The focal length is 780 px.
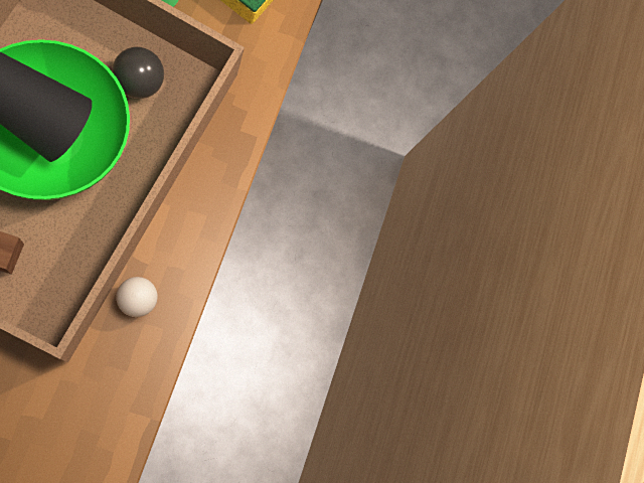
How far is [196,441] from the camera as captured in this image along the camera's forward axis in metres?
1.705

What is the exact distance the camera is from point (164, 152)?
88.1 centimetres

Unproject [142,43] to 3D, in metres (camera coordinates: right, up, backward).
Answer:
(-0.209, 0.230, -0.901)

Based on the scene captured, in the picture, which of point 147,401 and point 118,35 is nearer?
point 147,401

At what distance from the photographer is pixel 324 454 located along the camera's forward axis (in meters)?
1.596

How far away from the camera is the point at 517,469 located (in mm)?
783

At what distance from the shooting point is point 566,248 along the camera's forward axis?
0.864m

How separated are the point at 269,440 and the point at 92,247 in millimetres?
1005

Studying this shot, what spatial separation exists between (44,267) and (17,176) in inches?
3.97

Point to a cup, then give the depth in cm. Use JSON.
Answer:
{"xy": [29, 104], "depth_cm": 76.6}

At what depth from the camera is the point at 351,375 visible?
1.621 metres

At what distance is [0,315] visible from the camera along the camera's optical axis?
0.811 m

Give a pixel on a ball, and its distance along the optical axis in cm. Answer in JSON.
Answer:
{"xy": [139, 72], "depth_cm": 83.7}

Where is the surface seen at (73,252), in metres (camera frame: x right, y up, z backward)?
(-0.268, -0.011, -0.839)

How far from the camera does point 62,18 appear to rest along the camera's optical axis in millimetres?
887

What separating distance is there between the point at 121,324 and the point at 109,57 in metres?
0.306

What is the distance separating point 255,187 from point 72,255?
1.024 meters
